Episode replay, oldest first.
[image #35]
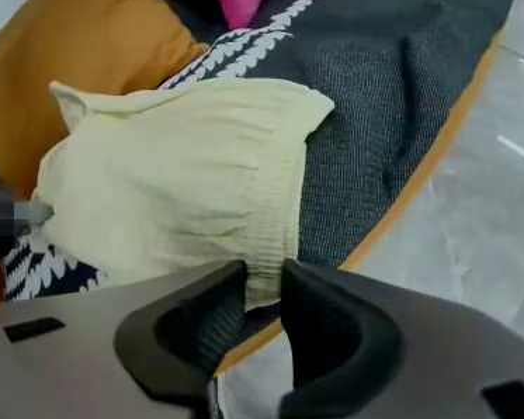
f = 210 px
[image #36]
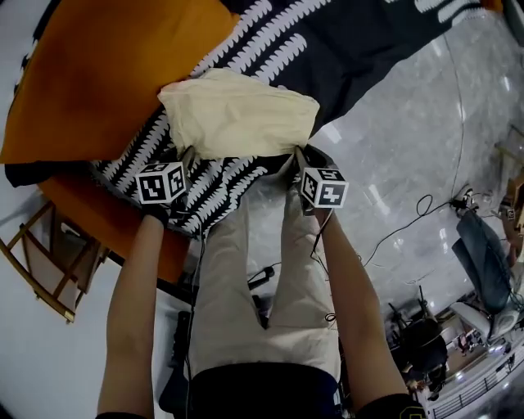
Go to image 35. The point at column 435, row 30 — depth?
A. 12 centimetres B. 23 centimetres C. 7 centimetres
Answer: A. 12 centimetres
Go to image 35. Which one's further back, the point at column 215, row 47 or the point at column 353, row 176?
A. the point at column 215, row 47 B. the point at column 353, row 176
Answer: A. the point at column 215, row 47
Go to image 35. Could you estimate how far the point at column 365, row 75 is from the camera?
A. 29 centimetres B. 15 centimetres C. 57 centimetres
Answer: B. 15 centimetres
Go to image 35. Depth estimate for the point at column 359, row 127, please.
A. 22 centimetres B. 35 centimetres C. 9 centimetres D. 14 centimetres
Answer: D. 14 centimetres
